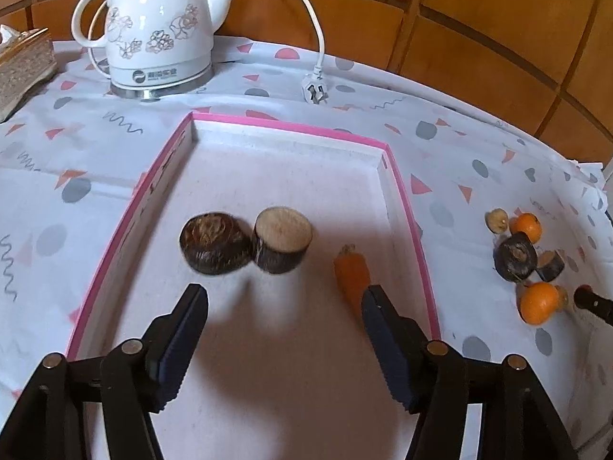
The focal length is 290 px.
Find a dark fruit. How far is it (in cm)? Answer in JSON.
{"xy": [215, 245], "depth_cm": 16.4}
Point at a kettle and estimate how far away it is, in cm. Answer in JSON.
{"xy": [162, 19], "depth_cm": 25.9}
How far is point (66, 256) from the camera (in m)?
0.17
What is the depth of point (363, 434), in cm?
11.9
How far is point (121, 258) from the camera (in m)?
0.16
